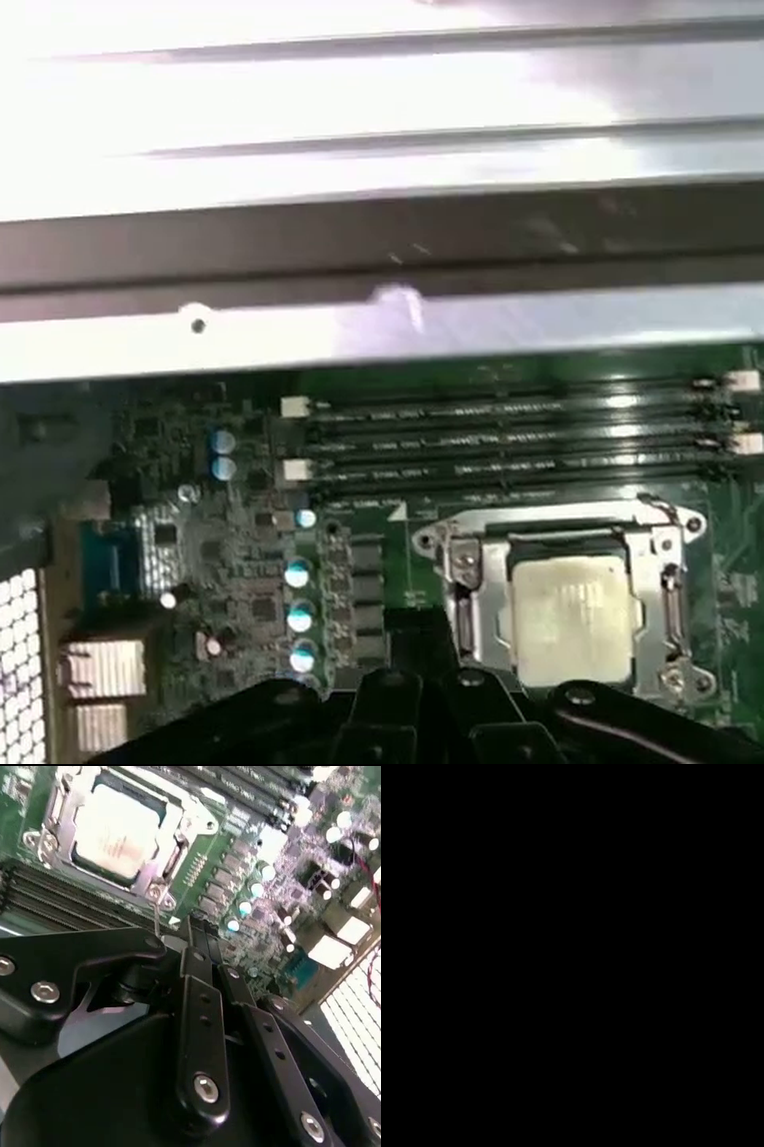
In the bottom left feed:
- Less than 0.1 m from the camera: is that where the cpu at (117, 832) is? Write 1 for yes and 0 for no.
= 0
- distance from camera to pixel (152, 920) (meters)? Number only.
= 0.217
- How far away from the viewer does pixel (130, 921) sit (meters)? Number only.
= 0.217
